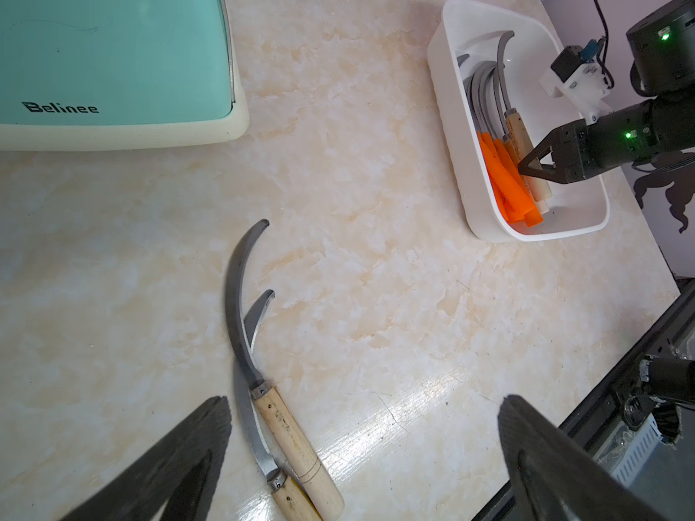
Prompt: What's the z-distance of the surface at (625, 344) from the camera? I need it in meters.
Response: Approximately 0.485 m.

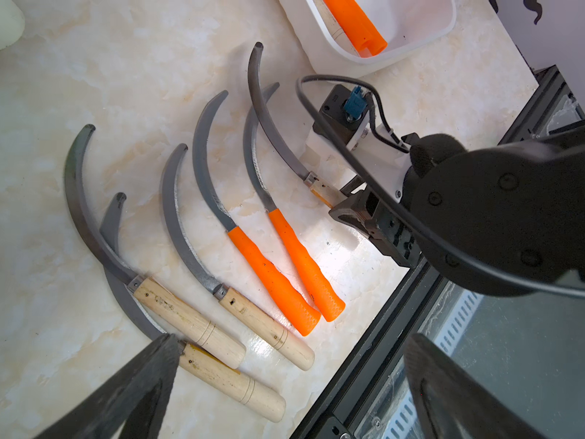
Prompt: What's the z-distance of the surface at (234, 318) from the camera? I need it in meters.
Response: Approximately 0.281 m.

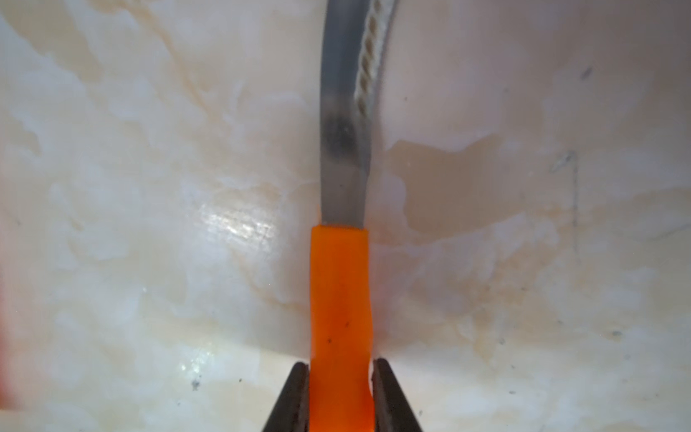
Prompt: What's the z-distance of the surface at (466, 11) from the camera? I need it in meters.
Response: Approximately 0.069 m.

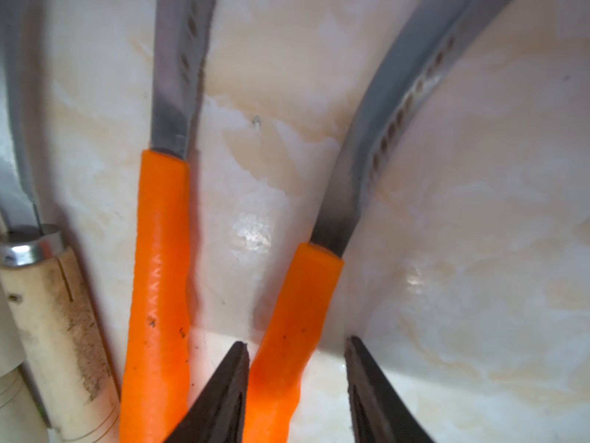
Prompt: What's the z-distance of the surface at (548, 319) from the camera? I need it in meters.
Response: Approximately 0.079 m.

